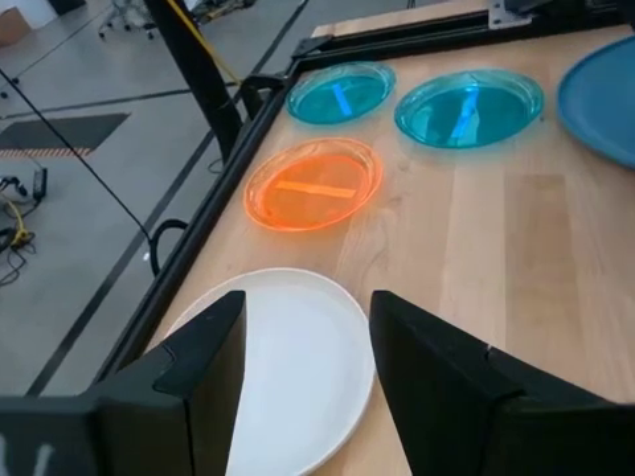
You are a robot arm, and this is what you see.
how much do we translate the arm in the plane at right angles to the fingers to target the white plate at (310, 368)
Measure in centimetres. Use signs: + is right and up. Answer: (+2, -15)
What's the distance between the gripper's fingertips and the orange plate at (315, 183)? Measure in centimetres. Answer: 40
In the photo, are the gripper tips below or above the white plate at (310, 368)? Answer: above
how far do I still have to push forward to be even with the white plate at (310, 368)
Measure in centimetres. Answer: 19
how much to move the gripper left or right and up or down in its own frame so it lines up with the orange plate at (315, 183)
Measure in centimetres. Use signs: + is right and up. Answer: (+4, -5)
